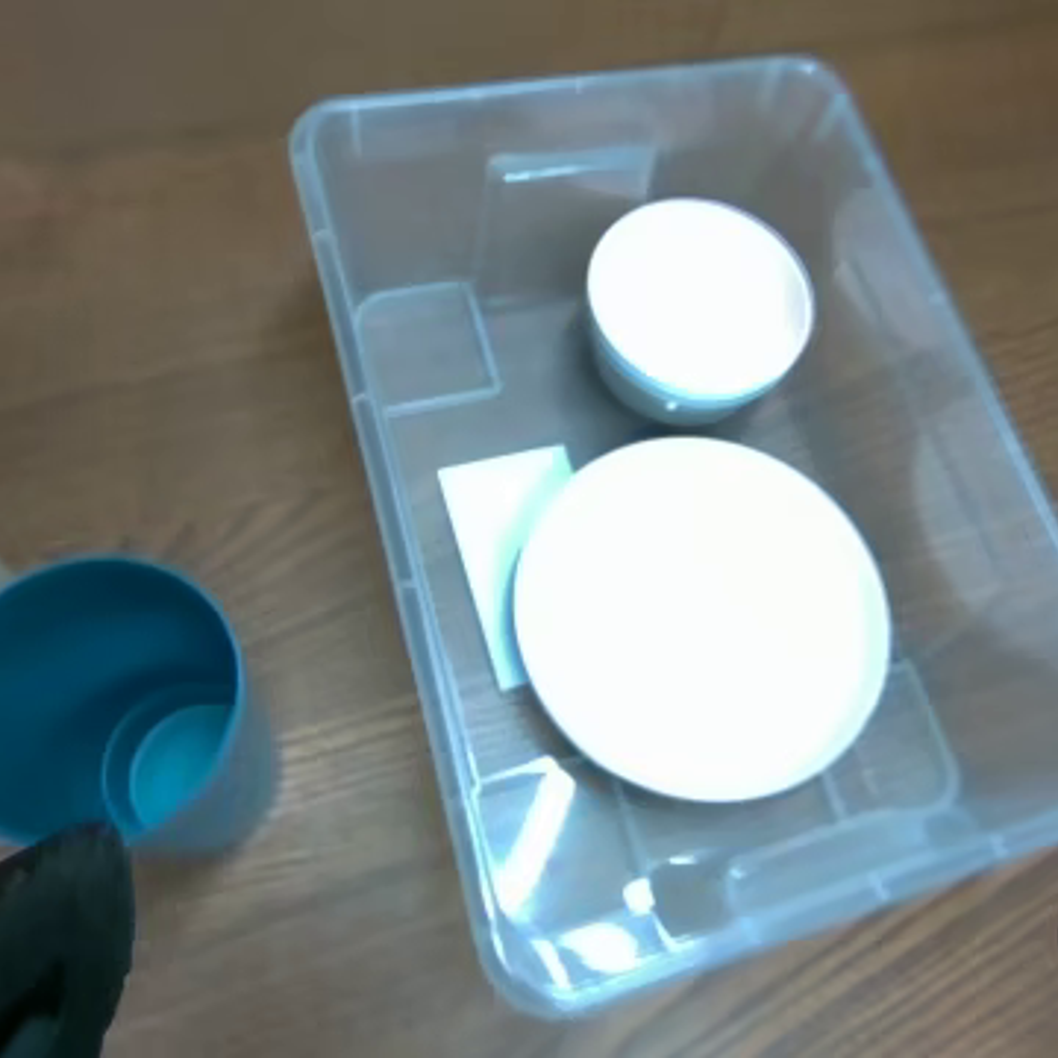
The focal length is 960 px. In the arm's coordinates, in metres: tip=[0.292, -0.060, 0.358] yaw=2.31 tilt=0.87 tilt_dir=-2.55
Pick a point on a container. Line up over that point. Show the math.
Container: at (465, 180)
Where the gripper would land: (470, 914)
Error right in the picture ≈ -0.022 m
Error up in the picture ≈ 0.341 m
Picture right, in the arm's axes = (cos(yaw), sin(yaw)) = (cos(2.31), sin(2.31)) = (-0.674, 0.739)
Picture up, in the arm's axes = (-sin(yaw), cos(yaw)) = (-0.739, -0.674)
Move = error right · picture right + error up · picture up = -0.022 · (-0.674, 0.739) + 0.341 · (-0.739, -0.674) = (-0.237, -0.246) m
New position = tip + move = (0.292, -0.060) + (-0.237, -0.246) = (0.055, -0.306) m
Distance to move = √((-0.237)² + (-0.246)²) = 0.342 m
Already lined up (within 0.02 m)? 0.342 ≥ 0.02, so no
